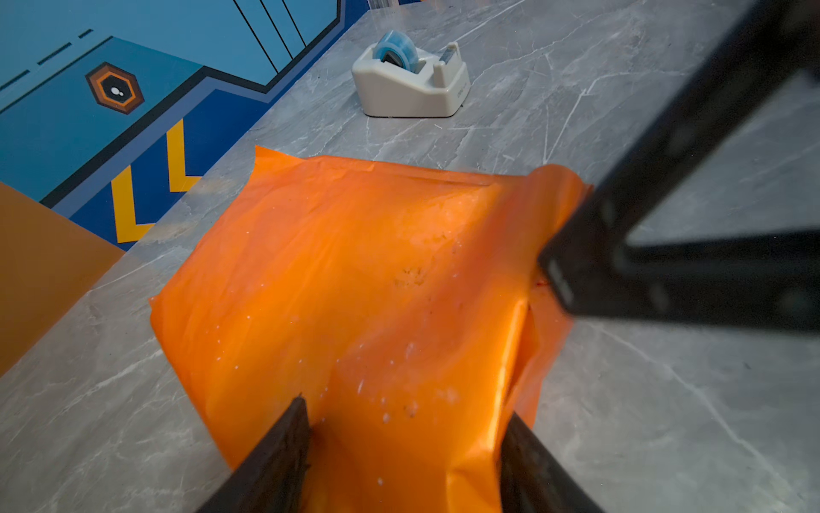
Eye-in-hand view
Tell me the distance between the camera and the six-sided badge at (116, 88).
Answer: Its depth is about 32.4 centimetres.
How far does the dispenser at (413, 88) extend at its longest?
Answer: Around 12.0 centimetres, longest side.
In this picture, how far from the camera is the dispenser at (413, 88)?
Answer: I'd estimate 28.2 centimetres.
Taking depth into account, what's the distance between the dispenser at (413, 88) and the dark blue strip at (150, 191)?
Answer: approx 35.5 centimetres
